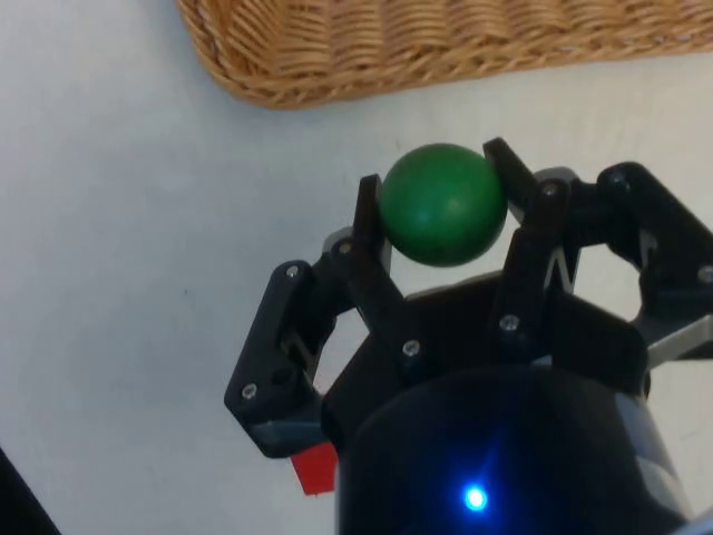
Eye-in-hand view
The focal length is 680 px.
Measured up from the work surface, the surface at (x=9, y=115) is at 0.0 centimetres.
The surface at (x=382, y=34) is 3.7 centimetres above the work surface.
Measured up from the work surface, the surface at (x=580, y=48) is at 5.7 centimetres.
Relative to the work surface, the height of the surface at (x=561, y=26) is 5.0 centimetres.
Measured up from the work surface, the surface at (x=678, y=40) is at 5.6 centimetres.
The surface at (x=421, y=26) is 3.9 centimetres above the work surface.
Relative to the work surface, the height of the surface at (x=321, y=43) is 3.7 centimetres.
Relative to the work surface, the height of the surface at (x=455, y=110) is 0.0 centimetres.
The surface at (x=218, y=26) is 6.1 centimetres above the work surface.
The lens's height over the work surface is 35.2 centimetres.
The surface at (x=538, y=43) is 5.8 centimetres above the work surface.
